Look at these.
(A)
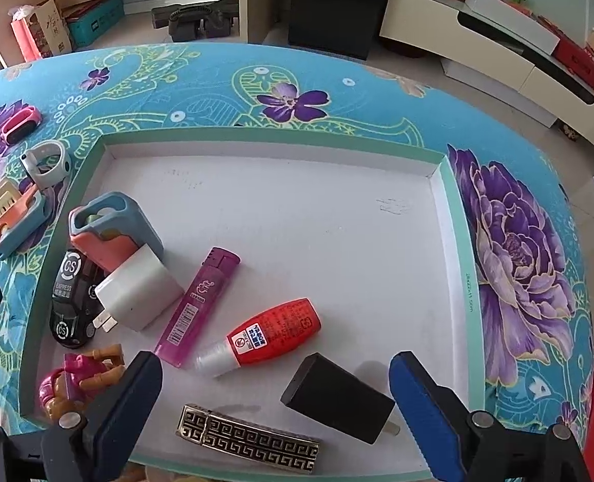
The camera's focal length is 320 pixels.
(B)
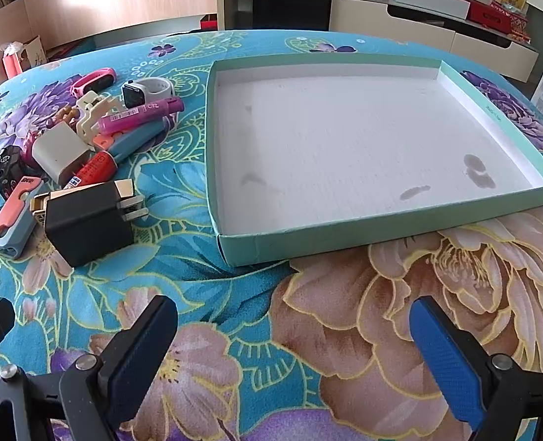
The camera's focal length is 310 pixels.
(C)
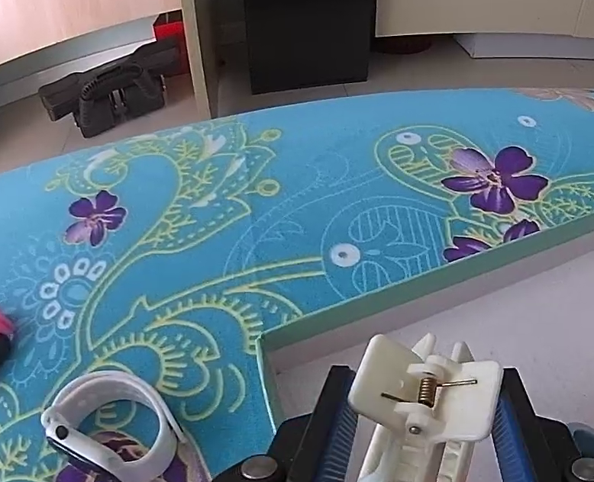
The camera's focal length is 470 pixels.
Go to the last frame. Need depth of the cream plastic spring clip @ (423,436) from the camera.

It's roughly 3.9 inches from the lens.

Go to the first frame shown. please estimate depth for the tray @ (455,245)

Depth: 8.3 inches.

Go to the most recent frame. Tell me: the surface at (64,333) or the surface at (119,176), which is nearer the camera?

The closer one is the surface at (64,333).

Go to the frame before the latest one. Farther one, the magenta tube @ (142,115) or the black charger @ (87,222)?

That's the magenta tube.

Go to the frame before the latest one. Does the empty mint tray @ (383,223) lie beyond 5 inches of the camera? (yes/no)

Yes.

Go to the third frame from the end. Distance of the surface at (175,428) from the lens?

The depth is 6.0 inches.

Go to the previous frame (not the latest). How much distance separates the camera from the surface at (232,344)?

It's 5.7 inches away.

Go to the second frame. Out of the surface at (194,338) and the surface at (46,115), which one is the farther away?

The surface at (46,115) is more distant.

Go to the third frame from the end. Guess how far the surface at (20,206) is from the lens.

Somewhere near 7.7 inches.

